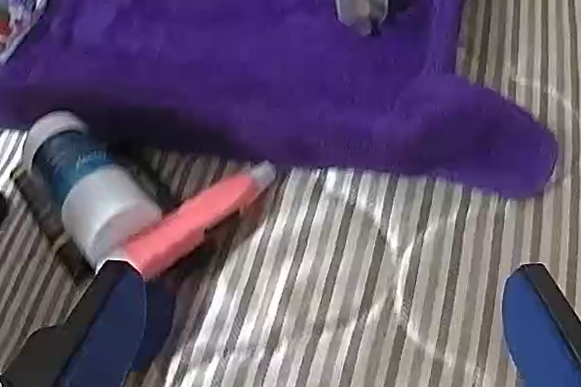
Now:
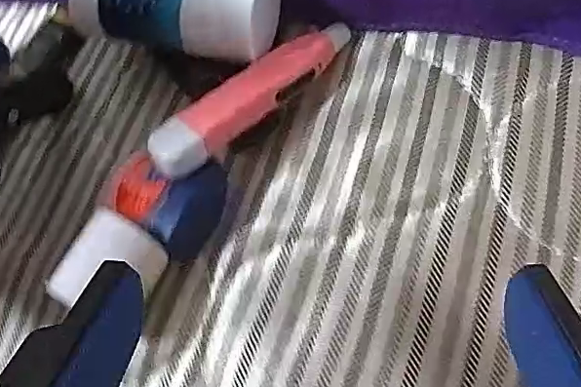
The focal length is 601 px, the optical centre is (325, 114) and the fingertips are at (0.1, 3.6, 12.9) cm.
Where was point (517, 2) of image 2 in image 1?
[420, 150]
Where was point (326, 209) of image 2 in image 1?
[255, 327]
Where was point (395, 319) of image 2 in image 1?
out of view
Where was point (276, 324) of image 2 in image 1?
out of view
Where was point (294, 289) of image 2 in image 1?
out of view
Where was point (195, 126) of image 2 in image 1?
[143, 261]
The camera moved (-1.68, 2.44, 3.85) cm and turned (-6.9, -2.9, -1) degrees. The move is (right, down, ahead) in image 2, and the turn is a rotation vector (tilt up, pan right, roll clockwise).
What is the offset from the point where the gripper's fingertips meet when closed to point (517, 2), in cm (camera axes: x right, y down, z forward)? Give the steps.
Same point in image 1: (420, 150)
Lens distortion: too large to triangulate
Estimated depth ≈ 19.5 cm
Right of the camera ≈ 6.5 cm
Down from the camera ≈ -3.8 cm
Offset = (right, down, depth) − fingertips = (6.5, -3.8, 19.5) − (0.1, 3.6, 12.9) = (6.4, -7.4, 6.6) cm
Between the fingers? no
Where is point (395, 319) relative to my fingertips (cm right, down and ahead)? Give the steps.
Same point in image 1: out of view, so can't triangulate
Estimated depth ≈ 17.1 cm
Right of the camera ≈ 2.1 cm
Down from the camera ≈ 6.1 cm
Offset = (right, down, depth) − fingertips = (2.1, 6.1, 17.1) − (0.1, 3.6, 12.9) = (2.0, 2.5, 4.2) cm
Between the fingers? no
